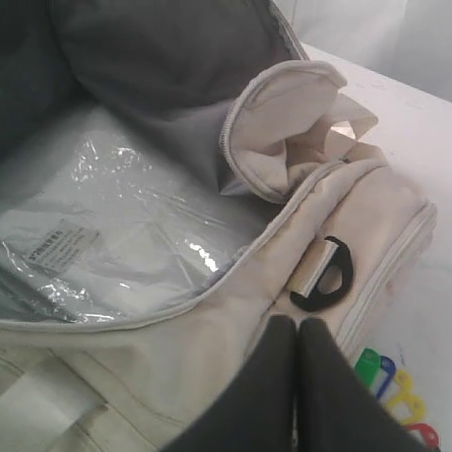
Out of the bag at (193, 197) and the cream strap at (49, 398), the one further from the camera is the bag.
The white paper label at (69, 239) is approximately 0.041 m in width.
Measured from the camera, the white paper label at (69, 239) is 0.372 m away.
